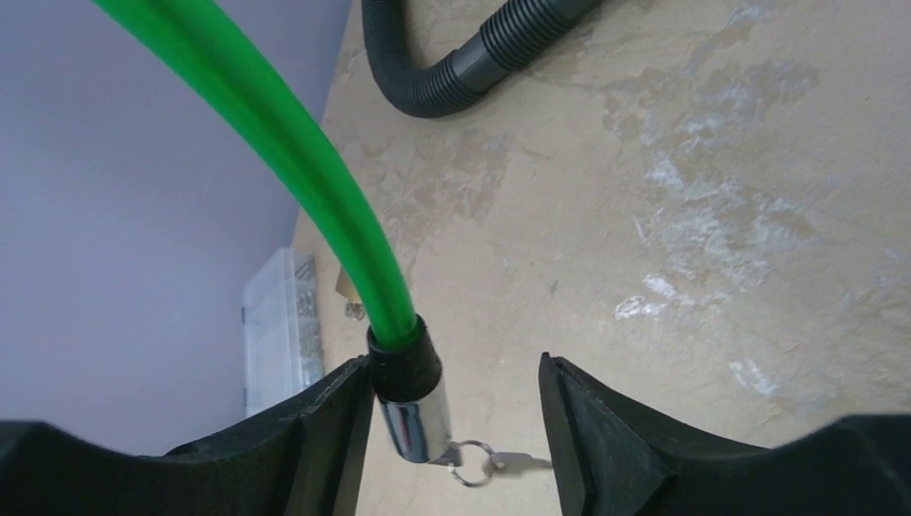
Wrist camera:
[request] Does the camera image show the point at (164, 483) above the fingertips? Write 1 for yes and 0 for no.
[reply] 0
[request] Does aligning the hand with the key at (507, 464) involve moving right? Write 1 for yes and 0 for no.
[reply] 1
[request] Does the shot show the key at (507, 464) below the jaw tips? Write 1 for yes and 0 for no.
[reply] 1
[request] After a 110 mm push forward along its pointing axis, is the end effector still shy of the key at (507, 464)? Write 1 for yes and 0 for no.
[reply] 0
